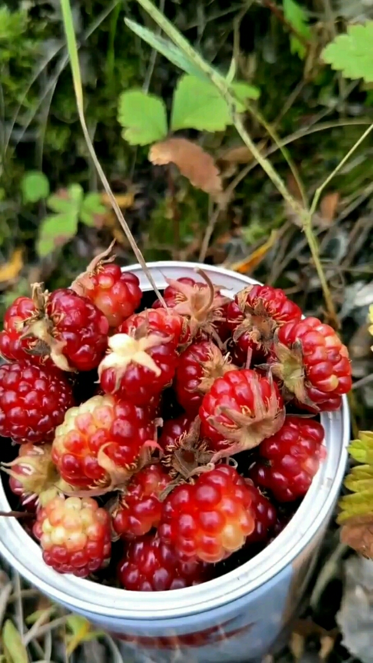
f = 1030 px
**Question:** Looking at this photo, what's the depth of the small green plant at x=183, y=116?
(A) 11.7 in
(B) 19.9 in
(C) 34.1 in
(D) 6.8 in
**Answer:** (A)

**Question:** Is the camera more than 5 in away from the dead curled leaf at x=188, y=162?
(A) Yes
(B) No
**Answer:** (A)

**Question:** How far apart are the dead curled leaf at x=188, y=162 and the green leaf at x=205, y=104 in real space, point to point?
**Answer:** 0.7 in

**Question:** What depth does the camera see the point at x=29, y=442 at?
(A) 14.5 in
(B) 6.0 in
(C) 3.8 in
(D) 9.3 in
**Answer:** (D)

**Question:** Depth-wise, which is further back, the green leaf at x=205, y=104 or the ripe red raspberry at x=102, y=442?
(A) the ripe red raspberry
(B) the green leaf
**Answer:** (B)

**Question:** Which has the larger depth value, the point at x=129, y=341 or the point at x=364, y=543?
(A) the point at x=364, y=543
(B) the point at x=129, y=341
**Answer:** (A)

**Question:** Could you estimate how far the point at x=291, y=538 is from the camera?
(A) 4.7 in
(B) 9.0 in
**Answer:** (B)

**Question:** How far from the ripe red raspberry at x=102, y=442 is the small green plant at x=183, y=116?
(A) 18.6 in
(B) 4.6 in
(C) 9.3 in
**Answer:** (B)

